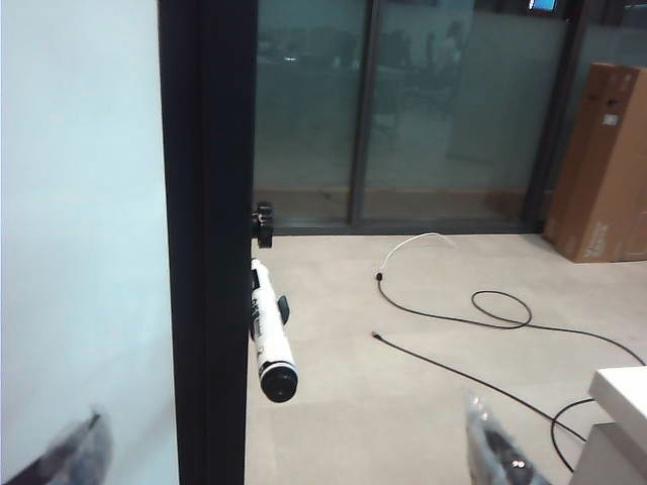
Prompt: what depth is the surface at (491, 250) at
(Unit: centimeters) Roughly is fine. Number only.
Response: 250

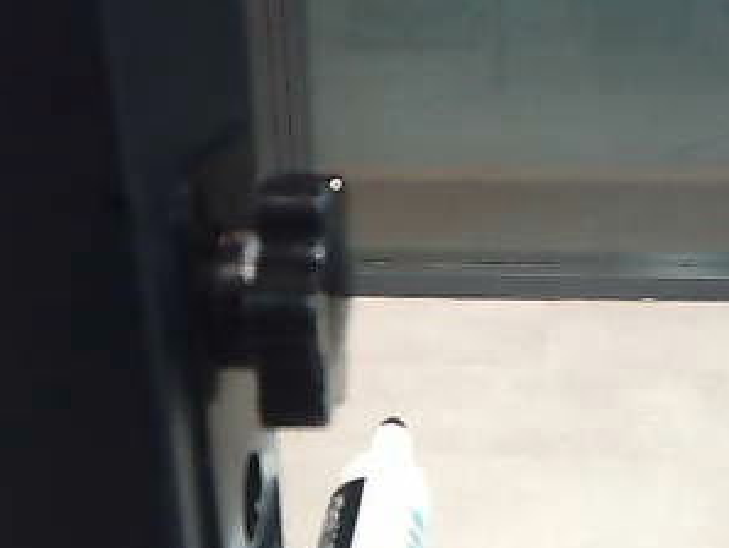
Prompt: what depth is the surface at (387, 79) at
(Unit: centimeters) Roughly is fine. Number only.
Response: 210

